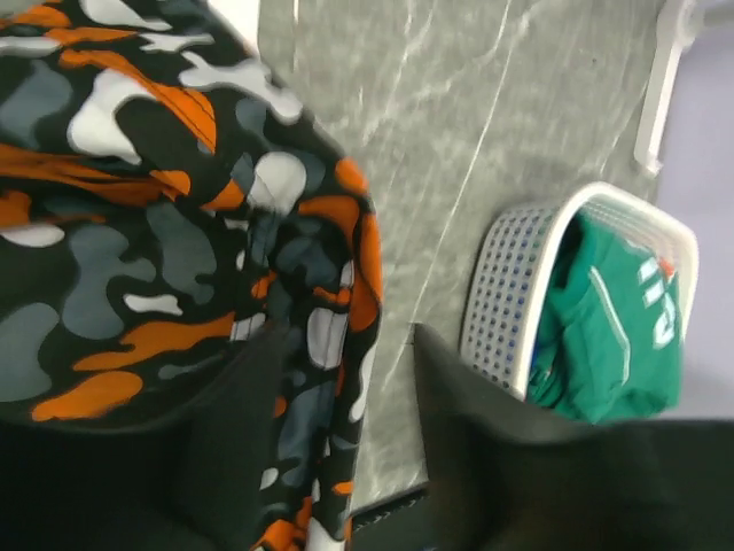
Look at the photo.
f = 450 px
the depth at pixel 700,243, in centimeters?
65.1 centimeters

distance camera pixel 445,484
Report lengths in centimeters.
8.4 centimeters

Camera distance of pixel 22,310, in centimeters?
15.8 centimeters

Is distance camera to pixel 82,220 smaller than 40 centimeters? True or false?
true

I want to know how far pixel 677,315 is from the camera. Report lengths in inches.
19.3 inches

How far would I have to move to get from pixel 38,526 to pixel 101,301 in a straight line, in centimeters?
14.6 centimeters

